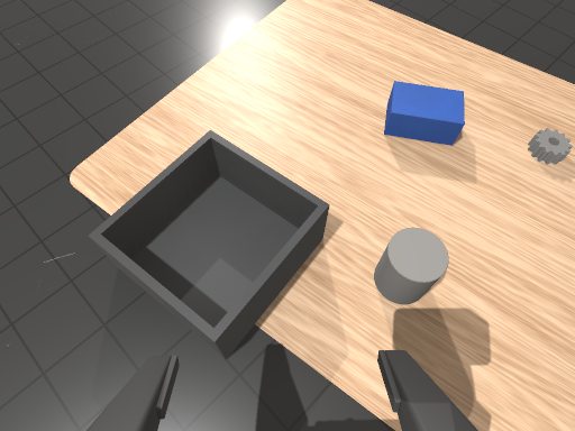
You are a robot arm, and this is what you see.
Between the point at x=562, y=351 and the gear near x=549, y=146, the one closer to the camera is the point at x=562, y=351.
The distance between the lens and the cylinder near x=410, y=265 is 22.0 cm.
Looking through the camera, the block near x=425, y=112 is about 29.9 cm away.
